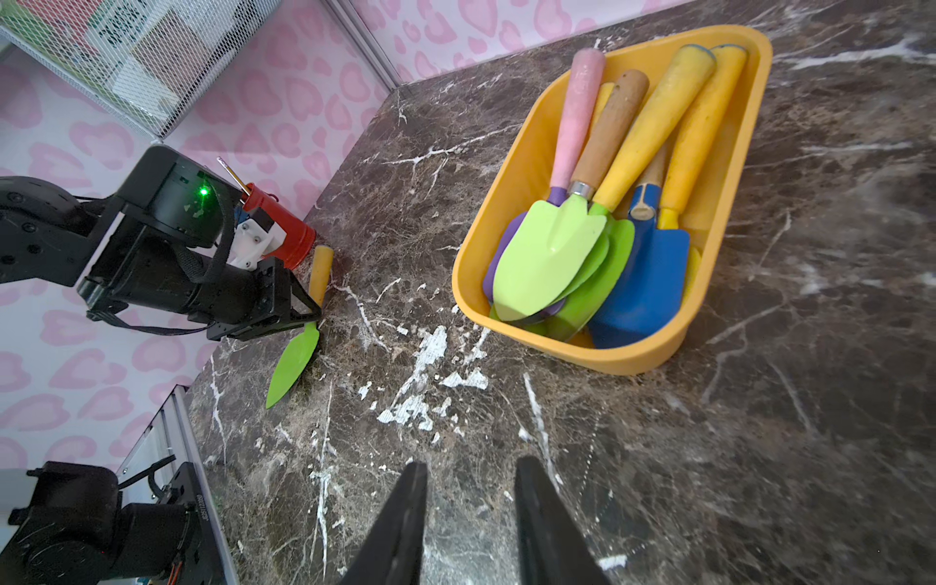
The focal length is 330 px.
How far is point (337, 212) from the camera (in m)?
0.589
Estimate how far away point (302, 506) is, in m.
0.317
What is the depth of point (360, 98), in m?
0.727
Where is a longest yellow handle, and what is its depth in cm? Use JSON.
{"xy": [690, 68], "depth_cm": 20.5}
